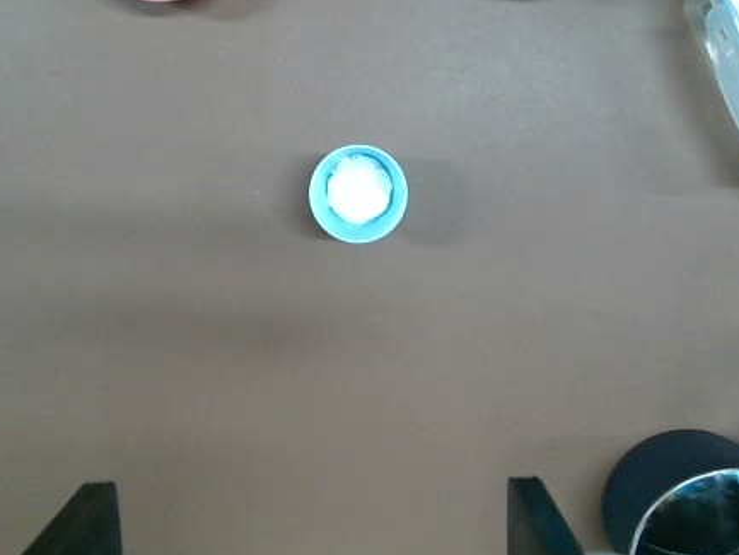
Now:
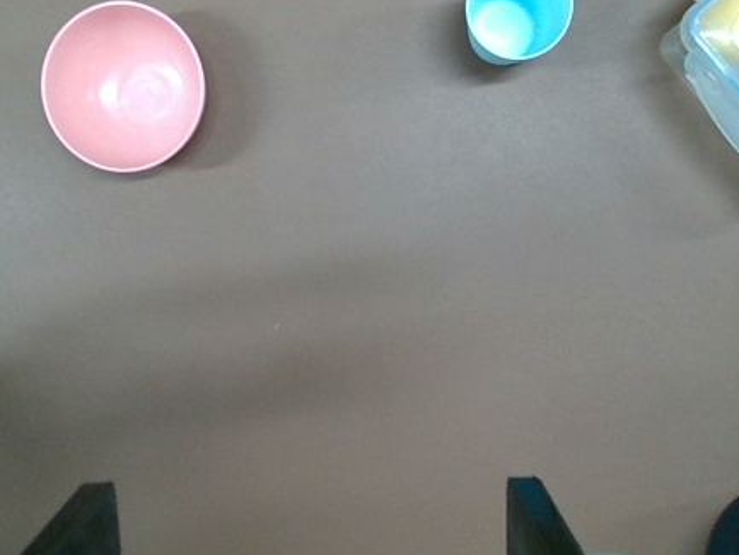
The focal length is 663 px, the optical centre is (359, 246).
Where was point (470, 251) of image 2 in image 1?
[459, 159]
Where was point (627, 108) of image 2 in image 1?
[639, 54]
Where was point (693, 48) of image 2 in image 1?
[718, 4]
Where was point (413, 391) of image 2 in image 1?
[375, 282]
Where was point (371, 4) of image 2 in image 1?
out of view
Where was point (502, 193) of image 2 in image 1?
[503, 110]
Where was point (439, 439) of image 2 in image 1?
[389, 332]
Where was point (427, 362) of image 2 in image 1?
[394, 257]
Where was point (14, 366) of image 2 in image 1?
out of view
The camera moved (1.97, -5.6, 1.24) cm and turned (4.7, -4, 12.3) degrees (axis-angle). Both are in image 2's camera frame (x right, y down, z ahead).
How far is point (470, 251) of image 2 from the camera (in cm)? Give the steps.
Same point in image 1: (459, 159)
Lens distortion: small
Without the rotation = (459, 159) rotated by (-4.7, 4, -12.3) degrees = (490, 188)
Disparity in y = 188 - 251 = -63 px
Pixels from centre = 188 - 246 = -58 px
Depth = (focal length * move down - pixels from centre * move ahead) / disparity = (663 * (-5.6) - (-58) * 1.24) / (-63) = (-3712.8 - (-71.92)) / (-63) = -3640.88 / (-63) = 57.8 cm
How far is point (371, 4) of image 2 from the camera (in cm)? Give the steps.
Same point in image 1: out of view, so can't triangulate
Estimated depth ~ 55.6 cm
